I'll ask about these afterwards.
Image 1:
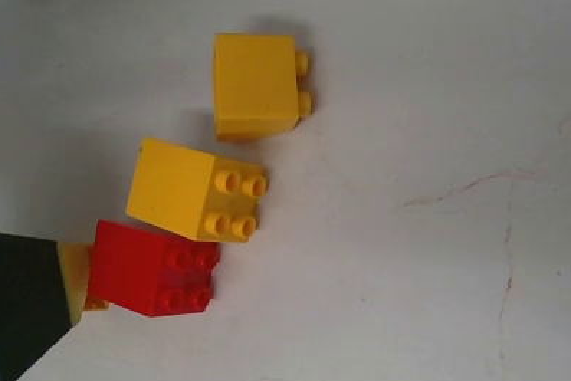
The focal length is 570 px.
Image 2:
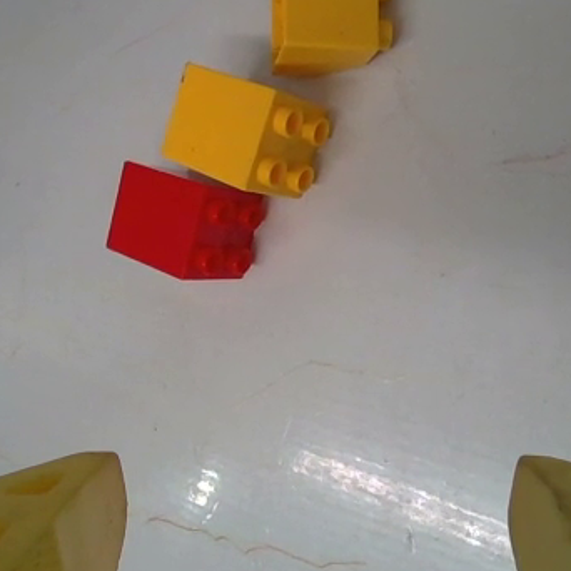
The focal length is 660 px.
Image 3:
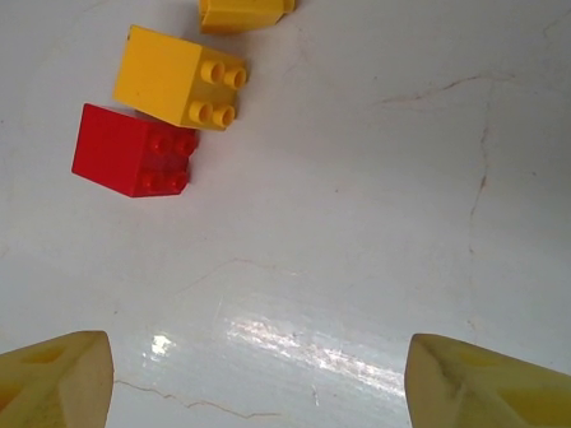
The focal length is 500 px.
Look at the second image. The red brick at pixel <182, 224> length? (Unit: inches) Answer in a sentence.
Based on the photo, the length of the red brick at pixel <182, 224> is estimated at 2.0 inches.
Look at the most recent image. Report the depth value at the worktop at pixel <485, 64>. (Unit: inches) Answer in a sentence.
The distance from the camera to the worktop at pixel <485, 64> comes out to 6.5 inches.
